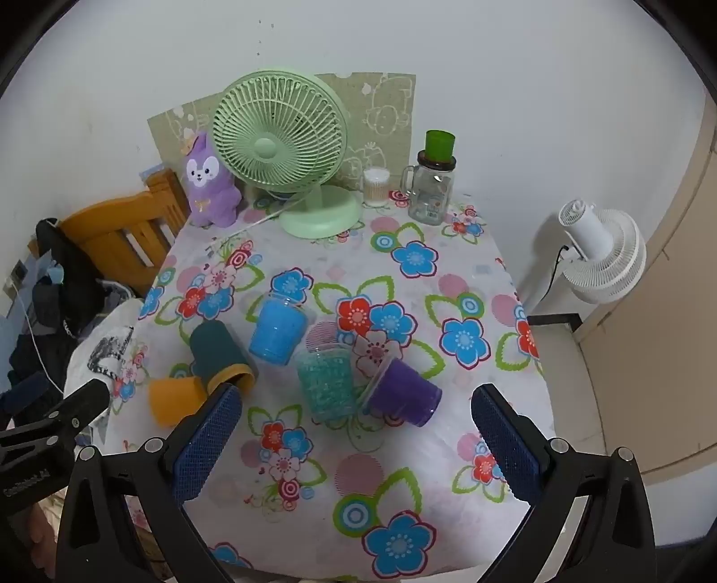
Q: Between point <399, 443> and point <328, 277>, which is nearer the lens? Use a full sentence.
A: When point <328, 277> and point <399, 443> are compared by distance to the camera, the closer is point <399, 443>.
Q: Camera distance of point <516, 153>? Use a full sentence.
A: In this image, the depth of point <516, 153> is roughly 50.9 centimeters.
Q: Using depth, how far is point <328, 277> from point <399, 443>? Use a full sentence.
A: The distance from point <328, 277> to point <399, 443> is 28.3 centimeters.
Q: From the camera's point of view, is point <576, 301> or point <361, 151> farther away? Use a full sentence.
A: Comparing point <361, 151> with point <576, 301>, the object at greater depth is point <576, 301>.
Q: For the log: distance between point <516, 153> and point <576, 301>? Use a full sentence.
A: The Euclidean distance from point <516, 153> to point <576, 301> measures 93.3 centimeters.
Q: Is distance camera to point <380, 195> smaller than 39 centimeters?
A: no
Q: How far is point <526, 374> from where the picture was taken? Use a full sentence.
A: The camera sees point <526, 374> at a depth of 34.5 centimeters.
Q: Work out how far point <361, 151> is from point <526, 374>. Use a full sentence.
A: A string stretched from point <361, 151> to point <526, 374> would measure 53.8 centimeters.
